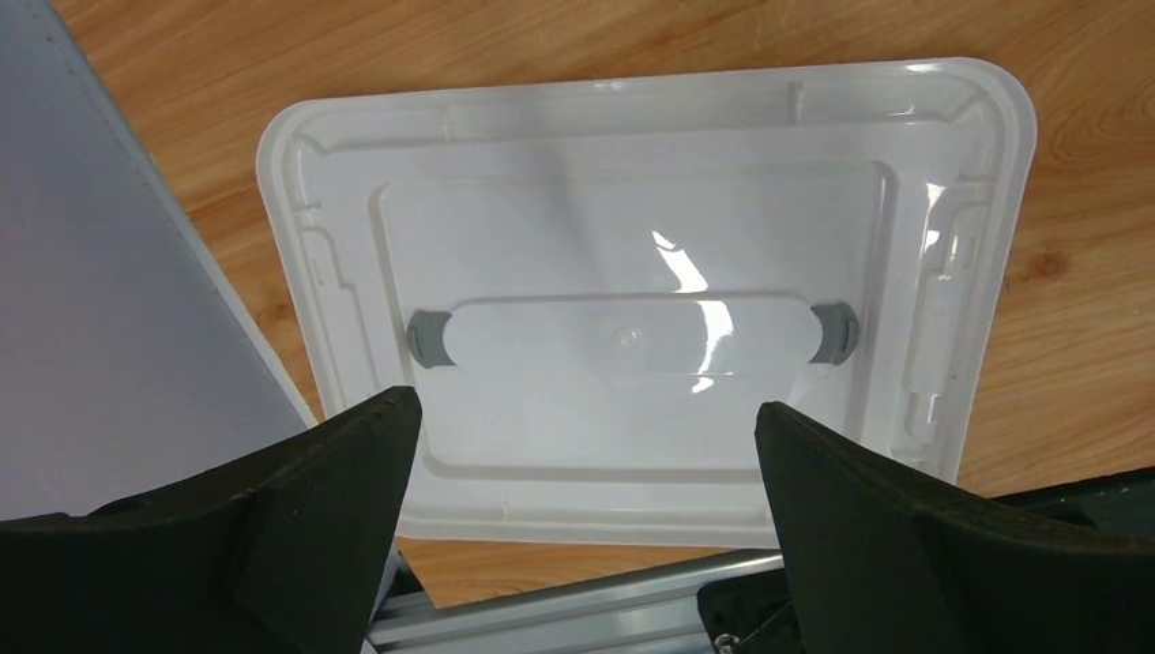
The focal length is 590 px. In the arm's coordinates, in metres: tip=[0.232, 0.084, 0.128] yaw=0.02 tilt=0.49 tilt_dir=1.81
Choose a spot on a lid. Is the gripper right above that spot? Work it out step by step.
Lid: at (608, 258)
Where the gripper would land: (620, 274)
Error right in the image ≈ -0.006 m
Error up in the image ≈ 0.007 m
Image right, in the arm's axes = (cos(yaw), sin(yaw)) = (cos(0.02), sin(0.02)) = (1.000, 0.020)
Image up, in the arm's axes = (-sin(yaw), cos(yaw)) = (-0.020, 1.000)
Move = error right × image right + error up × image up = -0.006 × (1.000, 0.020) + 0.007 × (-0.020, 1.000) = (-0.006, 0.007) m
Target = tip + move = (0.232, 0.084) + (-0.006, 0.007) = (0.226, 0.091) m
Length of the move = √((-0.006)² + 0.007²) = 0.009 m
Lined up (within 0.02 m)? 0.009 < 0.02, so yes
